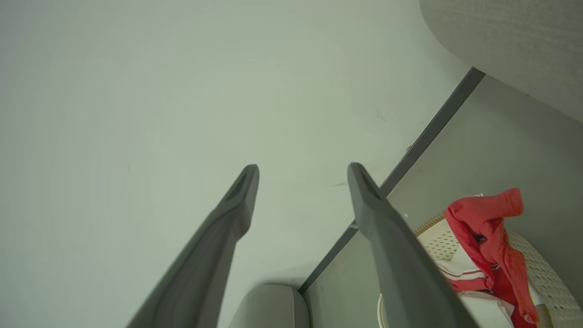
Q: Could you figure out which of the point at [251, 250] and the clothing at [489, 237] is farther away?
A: The point at [251, 250]
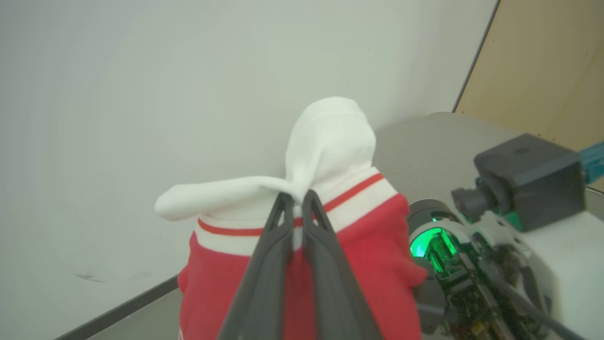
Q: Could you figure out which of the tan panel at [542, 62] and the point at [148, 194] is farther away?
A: The tan panel at [542, 62]
